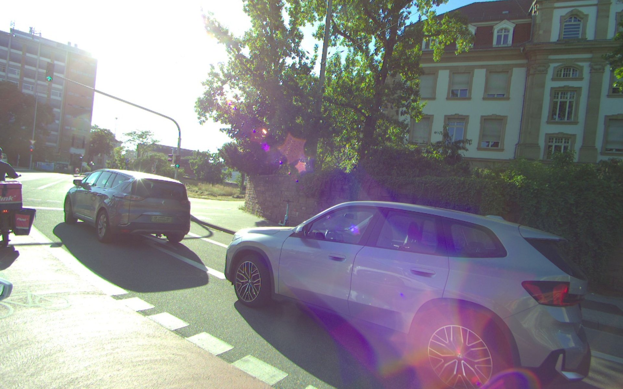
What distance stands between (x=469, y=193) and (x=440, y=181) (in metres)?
0.91

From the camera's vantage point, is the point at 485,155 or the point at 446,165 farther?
the point at 485,155

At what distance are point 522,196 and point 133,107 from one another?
18.7 meters

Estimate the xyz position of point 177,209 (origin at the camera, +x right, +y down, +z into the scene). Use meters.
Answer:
(-3.20, 0.14, 7.60)

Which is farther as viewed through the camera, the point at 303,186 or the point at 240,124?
the point at 240,124

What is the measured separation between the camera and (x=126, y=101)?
57.3 feet

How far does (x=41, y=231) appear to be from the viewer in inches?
298

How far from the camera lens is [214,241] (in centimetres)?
976

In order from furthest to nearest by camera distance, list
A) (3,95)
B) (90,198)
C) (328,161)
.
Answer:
1. (3,95)
2. (328,161)
3. (90,198)

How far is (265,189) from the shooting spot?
18169 mm

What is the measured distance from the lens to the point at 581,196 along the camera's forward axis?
784cm

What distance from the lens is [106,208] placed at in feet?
23.2

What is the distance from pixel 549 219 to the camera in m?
8.10

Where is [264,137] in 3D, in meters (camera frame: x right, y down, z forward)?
(-3.19, -4.17, 21.11)

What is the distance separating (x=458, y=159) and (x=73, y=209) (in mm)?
13696

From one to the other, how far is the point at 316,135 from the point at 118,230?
10999 mm

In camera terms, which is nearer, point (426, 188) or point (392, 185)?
point (426, 188)

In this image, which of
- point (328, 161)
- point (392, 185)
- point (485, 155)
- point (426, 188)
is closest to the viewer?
point (426, 188)

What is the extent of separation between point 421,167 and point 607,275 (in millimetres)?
5874

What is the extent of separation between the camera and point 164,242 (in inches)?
326

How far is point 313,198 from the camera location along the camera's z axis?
1394cm

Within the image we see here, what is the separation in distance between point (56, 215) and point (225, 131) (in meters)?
10.4

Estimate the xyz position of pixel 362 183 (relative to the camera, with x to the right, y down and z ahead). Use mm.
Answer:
(1823, -693, 11841)
